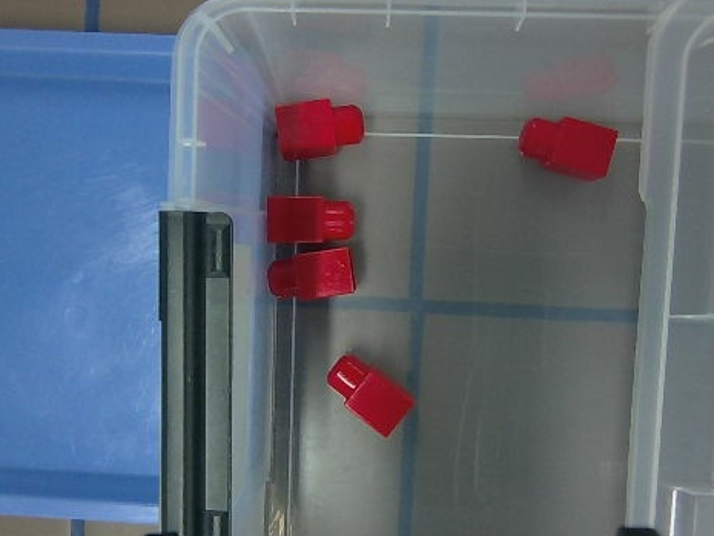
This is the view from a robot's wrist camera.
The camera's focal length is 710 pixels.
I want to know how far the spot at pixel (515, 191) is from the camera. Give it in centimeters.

50.3

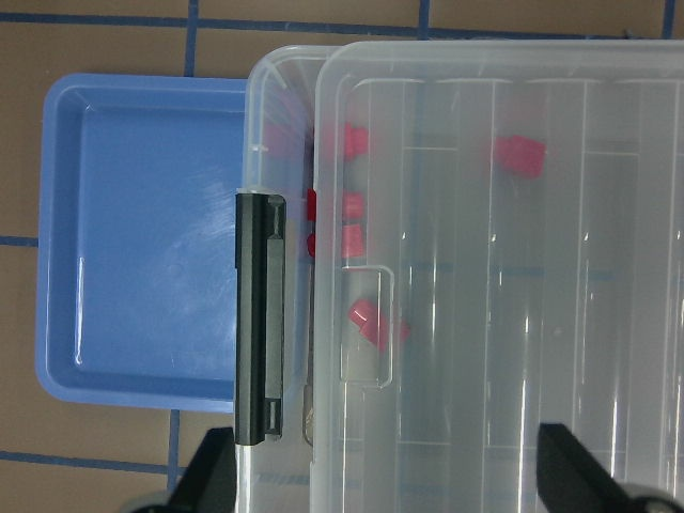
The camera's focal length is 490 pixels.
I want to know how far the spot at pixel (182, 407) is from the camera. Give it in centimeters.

50.5

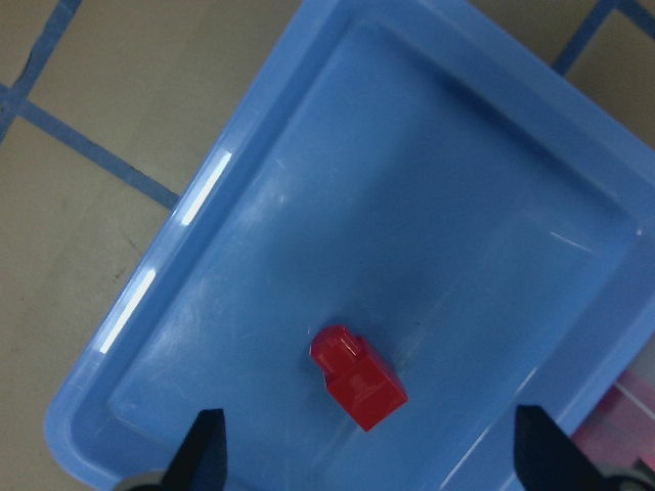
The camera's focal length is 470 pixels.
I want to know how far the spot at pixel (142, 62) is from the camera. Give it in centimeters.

23.6

